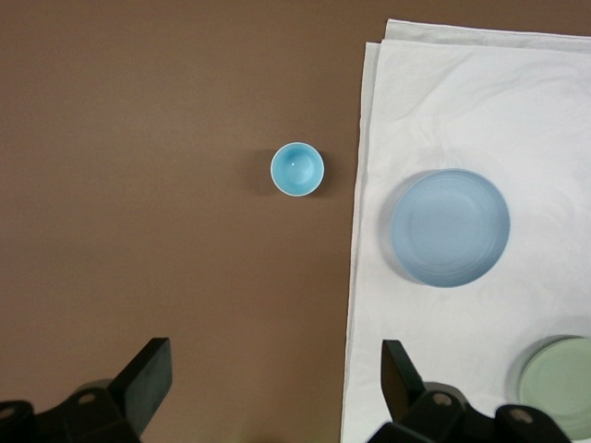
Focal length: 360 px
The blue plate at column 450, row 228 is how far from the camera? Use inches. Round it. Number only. 23
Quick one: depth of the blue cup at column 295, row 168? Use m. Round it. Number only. 0.58
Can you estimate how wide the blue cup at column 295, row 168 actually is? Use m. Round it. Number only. 0.08
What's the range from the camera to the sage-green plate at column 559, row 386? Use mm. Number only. 647
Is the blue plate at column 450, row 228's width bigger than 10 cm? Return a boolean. True
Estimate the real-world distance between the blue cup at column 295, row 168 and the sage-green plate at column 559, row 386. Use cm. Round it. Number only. 62
